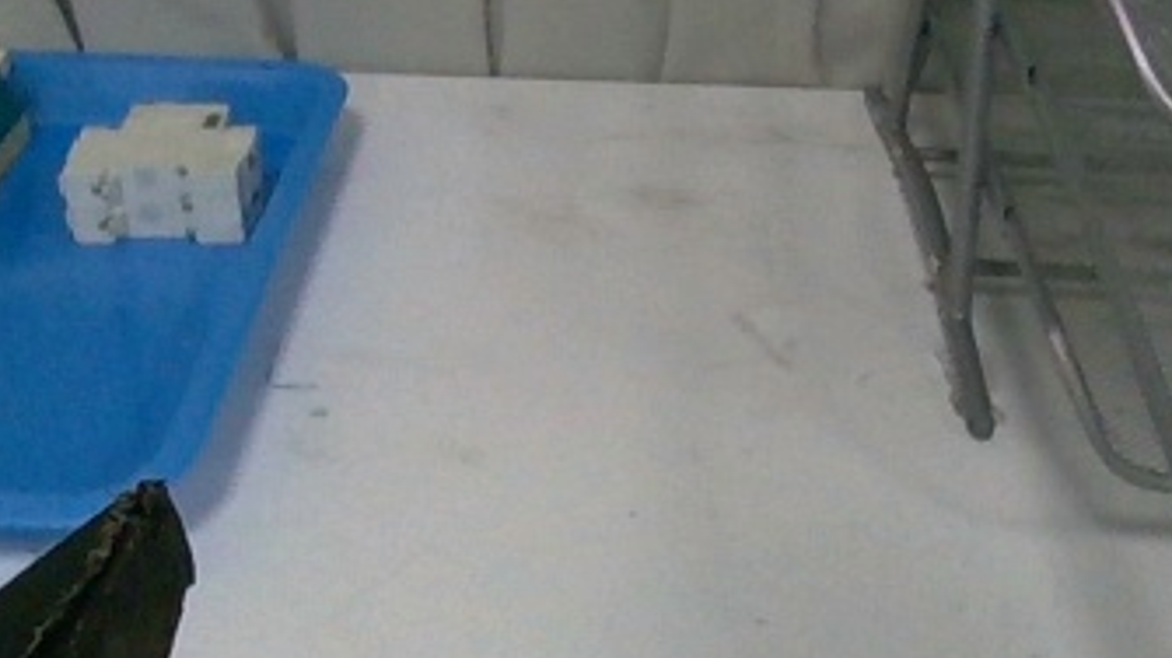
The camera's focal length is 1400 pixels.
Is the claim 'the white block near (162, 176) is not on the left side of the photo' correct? no
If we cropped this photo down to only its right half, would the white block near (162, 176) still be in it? no
